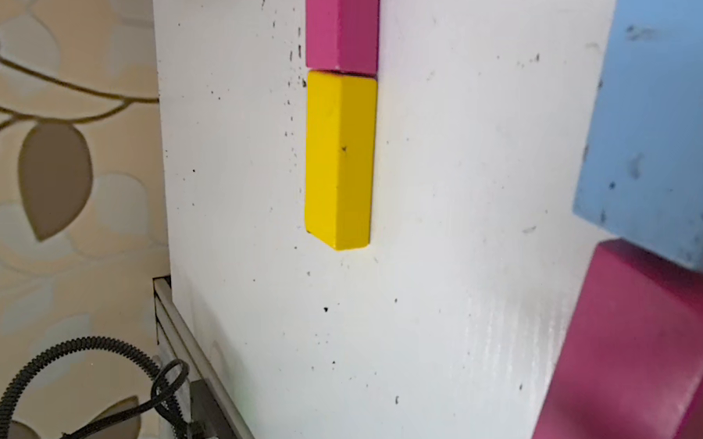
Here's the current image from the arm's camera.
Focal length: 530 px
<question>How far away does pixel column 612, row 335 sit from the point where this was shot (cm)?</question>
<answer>The depth is 8.9 centimetres.</answer>
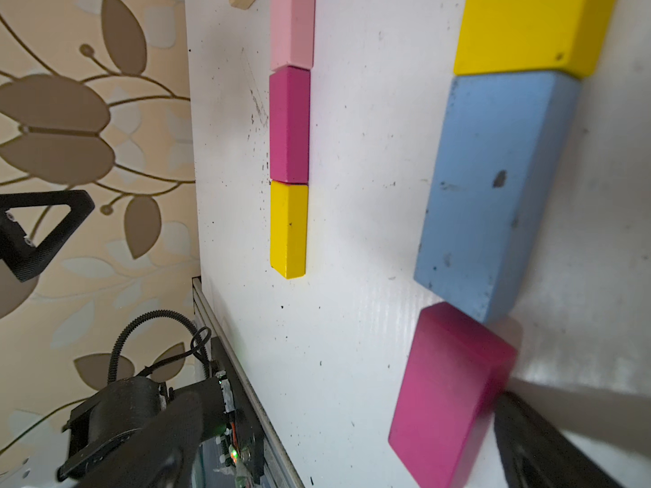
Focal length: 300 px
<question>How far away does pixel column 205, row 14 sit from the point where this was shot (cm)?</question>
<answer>The depth is 35.9 centimetres.</answer>
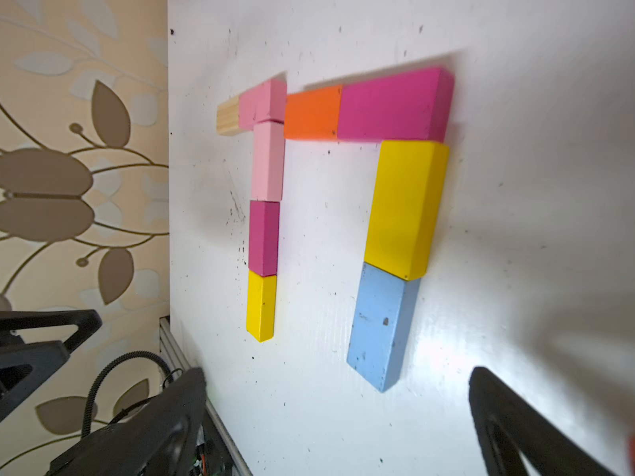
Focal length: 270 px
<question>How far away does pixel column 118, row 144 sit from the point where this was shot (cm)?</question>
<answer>The depth is 55.4 centimetres.</answer>
